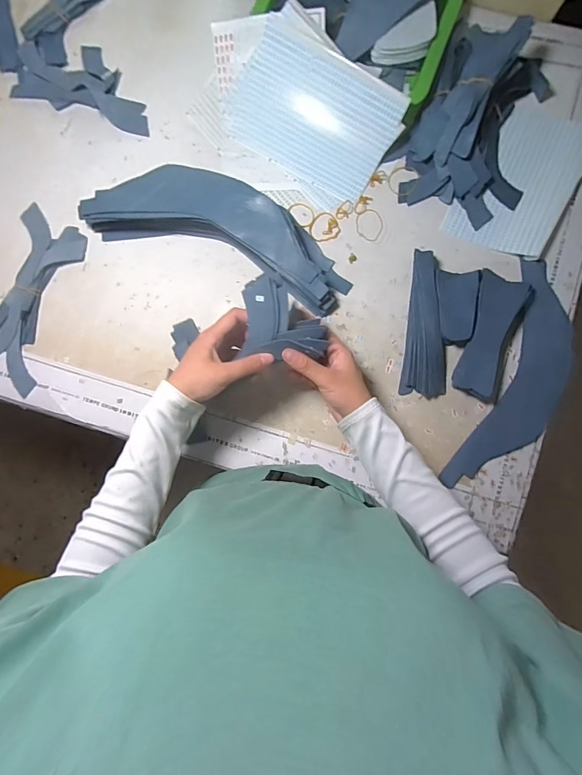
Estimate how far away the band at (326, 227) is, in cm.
52.0
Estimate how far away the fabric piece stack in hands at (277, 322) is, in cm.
39.0
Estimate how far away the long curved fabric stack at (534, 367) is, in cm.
48.6
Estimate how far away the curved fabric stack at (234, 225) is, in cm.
49.6
